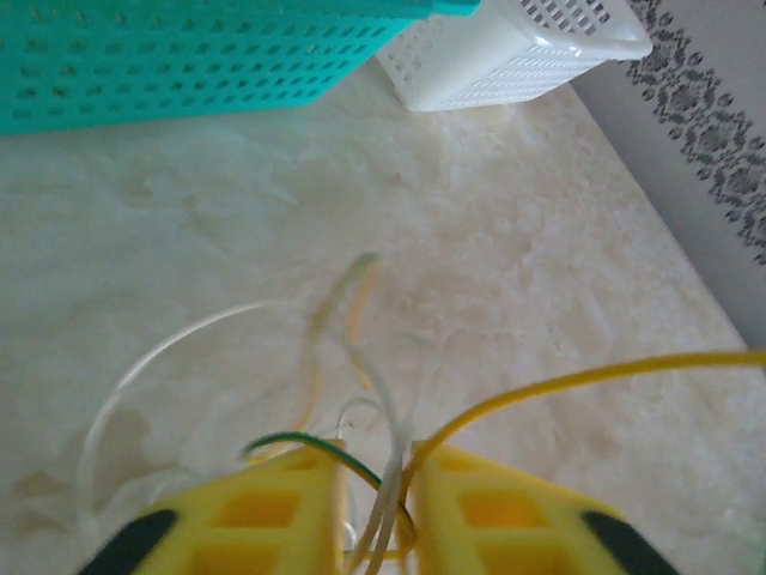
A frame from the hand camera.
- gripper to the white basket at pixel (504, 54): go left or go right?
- Hmm, right.
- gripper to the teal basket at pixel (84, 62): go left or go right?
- Hmm, left.
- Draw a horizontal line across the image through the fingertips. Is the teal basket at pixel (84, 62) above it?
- Yes.
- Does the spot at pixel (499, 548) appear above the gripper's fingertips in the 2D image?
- No.
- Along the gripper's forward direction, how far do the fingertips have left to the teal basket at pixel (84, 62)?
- Roughly 95 millimetres.
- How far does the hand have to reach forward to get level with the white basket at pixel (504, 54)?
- Looks like 225 millimetres.
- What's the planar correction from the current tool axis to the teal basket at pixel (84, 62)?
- Go 94 millimetres to the left and 72 millimetres up.
